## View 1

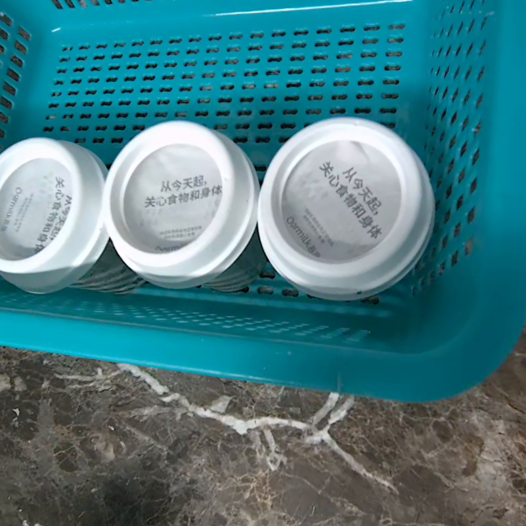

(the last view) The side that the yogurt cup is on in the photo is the right.
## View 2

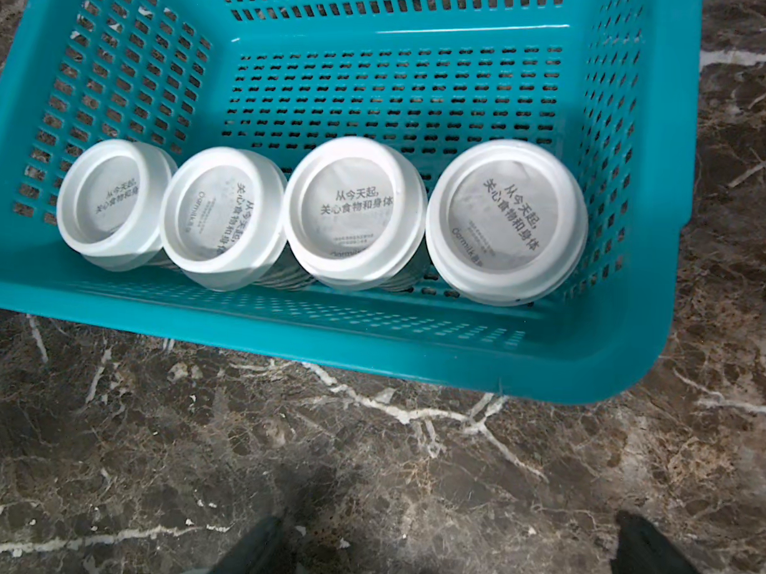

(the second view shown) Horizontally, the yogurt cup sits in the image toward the right.
